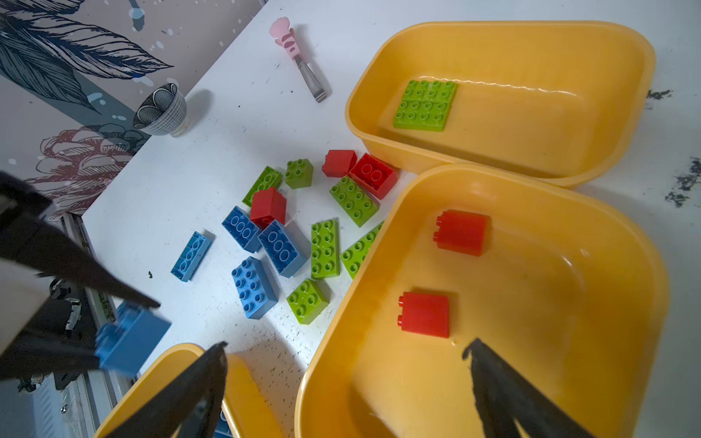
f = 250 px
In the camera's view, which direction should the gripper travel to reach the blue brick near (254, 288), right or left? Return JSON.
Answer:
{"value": "left"}
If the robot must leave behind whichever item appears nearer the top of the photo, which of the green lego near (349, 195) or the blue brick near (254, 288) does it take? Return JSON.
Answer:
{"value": "the blue brick"}
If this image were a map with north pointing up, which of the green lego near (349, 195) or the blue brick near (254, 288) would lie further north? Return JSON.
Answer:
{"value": "the green lego"}
